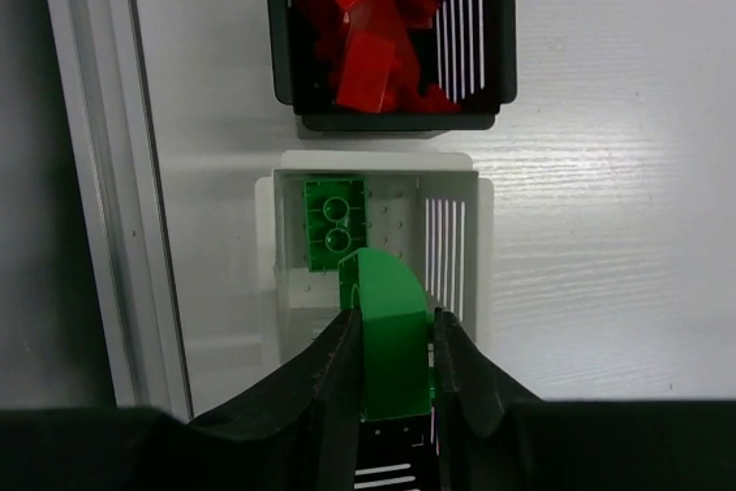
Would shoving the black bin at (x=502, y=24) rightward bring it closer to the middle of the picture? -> no
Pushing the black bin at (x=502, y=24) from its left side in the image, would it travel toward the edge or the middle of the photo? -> the edge
